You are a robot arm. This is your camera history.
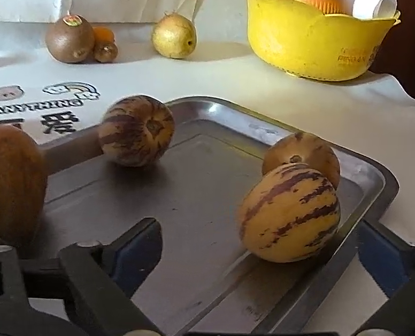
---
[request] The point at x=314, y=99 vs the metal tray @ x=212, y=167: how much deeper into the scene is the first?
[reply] 13.5 centimetres
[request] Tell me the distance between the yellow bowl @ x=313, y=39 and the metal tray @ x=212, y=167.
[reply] 21.9 centimetres
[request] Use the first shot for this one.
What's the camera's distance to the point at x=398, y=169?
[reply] 31.7 centimetres
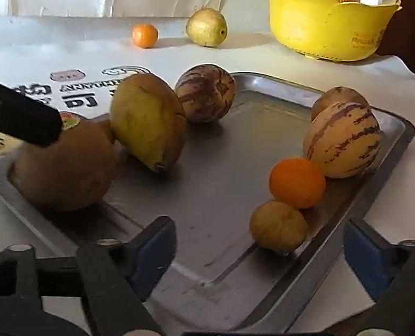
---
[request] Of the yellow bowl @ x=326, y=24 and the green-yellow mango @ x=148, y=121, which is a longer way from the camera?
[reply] The yellow bowl
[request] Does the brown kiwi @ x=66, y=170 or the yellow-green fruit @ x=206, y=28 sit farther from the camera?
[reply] The yellow-green fruit
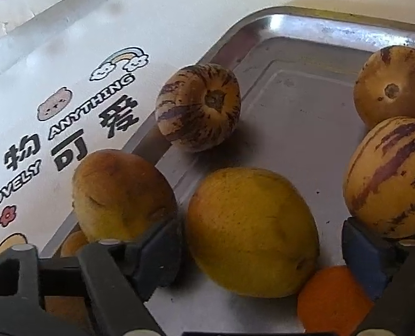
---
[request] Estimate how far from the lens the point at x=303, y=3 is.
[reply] 29.7 centimetres
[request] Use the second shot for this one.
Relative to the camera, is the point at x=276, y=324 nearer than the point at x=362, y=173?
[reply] Yes
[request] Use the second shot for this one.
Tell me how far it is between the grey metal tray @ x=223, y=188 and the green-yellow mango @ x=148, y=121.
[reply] 6.4 centimetres
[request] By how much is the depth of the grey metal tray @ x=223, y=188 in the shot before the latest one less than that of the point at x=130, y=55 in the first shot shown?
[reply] 21.5 centimetres
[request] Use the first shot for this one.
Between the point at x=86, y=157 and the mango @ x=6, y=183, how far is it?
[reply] 9.9 centimetres
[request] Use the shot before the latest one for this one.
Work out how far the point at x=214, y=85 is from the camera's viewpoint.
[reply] 31.4 centimetres
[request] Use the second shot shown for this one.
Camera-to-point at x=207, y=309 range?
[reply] 16.8 centimetres
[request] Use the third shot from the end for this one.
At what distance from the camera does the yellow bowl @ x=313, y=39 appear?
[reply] 41.5 centimetres
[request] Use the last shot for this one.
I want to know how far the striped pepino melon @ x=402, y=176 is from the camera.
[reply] 13.2 centimetres
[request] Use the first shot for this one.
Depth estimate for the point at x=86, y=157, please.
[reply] 27.6 centimetres
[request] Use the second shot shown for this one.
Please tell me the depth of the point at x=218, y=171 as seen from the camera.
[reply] 27.3 centimetres
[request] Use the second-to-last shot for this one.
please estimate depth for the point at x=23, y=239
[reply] 19.6 centimetres
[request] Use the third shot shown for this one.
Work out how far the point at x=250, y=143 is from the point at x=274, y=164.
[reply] 2.3 centimetres
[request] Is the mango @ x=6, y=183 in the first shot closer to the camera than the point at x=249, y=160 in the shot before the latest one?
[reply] Yes
